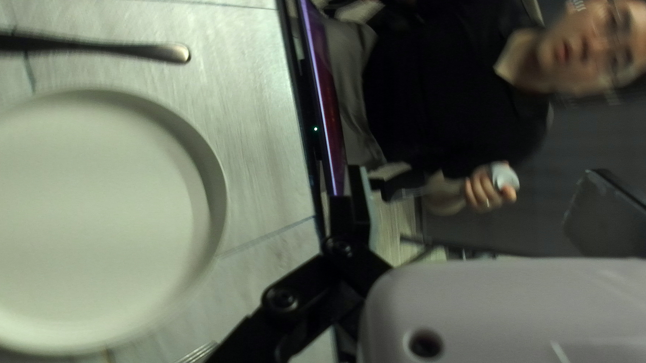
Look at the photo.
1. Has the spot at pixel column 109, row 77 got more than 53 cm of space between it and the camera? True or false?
false
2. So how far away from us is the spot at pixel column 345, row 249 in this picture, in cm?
About 10.4 cm.
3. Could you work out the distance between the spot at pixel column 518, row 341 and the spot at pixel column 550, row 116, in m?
roughly 1.048 m
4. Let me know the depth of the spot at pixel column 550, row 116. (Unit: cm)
The camera is 93.0 cm from the spot at pixel column 550, row 116.
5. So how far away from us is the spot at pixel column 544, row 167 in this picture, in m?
Around 1.859 m.
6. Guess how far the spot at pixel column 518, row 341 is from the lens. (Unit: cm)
6.4 cm.
